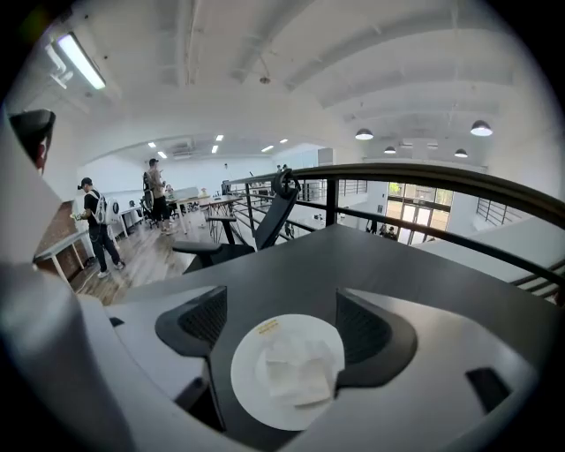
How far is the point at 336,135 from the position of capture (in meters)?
4.586

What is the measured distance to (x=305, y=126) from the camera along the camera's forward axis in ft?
12.467

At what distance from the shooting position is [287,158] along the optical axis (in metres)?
6.194

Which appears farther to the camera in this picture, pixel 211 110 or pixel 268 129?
pixel 268 129

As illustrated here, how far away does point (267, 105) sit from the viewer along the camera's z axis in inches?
117.37

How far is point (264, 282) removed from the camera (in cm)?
28.1

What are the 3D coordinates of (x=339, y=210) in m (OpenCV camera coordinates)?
(0.329, -0.089, 0.720)

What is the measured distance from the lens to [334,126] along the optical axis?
4382 millimetres

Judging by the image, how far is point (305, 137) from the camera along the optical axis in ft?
13.030

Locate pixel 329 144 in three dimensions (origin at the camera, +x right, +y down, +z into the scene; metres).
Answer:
(1.919, -3.255, 4.665)

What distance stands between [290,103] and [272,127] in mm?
1134

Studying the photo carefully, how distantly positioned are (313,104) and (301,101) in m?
0.557

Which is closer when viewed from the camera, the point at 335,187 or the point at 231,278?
the point at 231,278

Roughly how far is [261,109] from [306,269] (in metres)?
4.273

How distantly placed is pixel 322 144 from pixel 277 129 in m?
2.141

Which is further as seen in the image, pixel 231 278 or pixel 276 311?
pixel 231 278

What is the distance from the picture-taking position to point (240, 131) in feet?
9.423

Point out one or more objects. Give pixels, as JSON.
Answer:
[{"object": "crumpled white tissue", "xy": [300, 373]}, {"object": "dark grey table", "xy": [353, 257]}]
